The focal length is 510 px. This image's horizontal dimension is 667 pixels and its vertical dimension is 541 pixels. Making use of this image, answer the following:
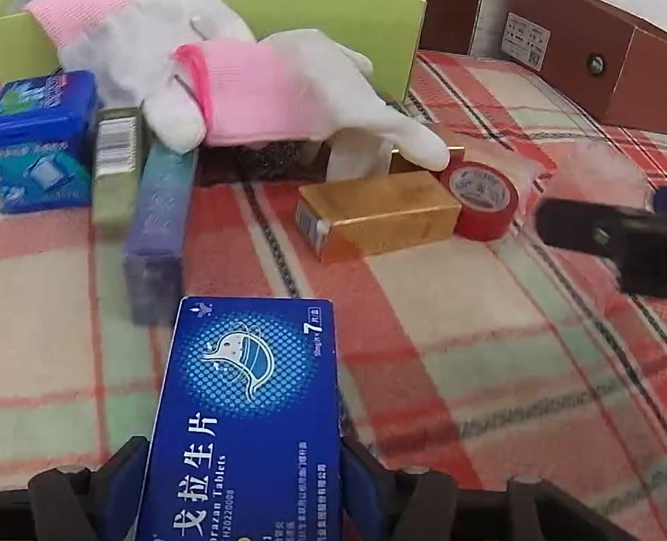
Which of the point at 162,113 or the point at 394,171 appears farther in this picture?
the point at 394,171

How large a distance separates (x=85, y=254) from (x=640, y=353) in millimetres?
281

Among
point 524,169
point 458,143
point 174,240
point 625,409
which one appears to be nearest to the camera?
point 174,240

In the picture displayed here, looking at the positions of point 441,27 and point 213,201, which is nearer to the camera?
point 213,201

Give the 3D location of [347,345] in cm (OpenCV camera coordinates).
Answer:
(0.6, 2.9, 20.1)

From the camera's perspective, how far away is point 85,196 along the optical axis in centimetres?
23.1

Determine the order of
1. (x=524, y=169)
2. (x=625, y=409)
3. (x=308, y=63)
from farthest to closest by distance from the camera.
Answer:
(x=524, y=169) > (x=308, y=63) > (x=625, y=409)

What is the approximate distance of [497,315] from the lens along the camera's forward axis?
0.23 m

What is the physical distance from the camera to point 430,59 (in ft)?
1.52

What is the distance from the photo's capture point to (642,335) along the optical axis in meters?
0.25

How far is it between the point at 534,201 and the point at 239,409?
26.2 cm

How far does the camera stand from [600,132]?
43.5 cm

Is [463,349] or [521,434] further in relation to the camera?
[463,349]

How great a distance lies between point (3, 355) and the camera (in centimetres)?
16.6

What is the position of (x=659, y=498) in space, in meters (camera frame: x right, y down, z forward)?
(0.147, 0.091, 0.173)

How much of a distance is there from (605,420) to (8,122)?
30.0 cm

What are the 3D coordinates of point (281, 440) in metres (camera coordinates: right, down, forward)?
(-0.013, 0.043, 0.124)

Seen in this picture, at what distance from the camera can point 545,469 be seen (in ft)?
0.57

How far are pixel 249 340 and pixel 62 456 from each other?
7.5 cm

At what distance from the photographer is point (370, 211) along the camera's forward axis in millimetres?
235

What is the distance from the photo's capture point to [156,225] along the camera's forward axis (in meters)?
0.18

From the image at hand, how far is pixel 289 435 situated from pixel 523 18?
0.55 meters

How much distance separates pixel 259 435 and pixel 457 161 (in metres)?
0.22
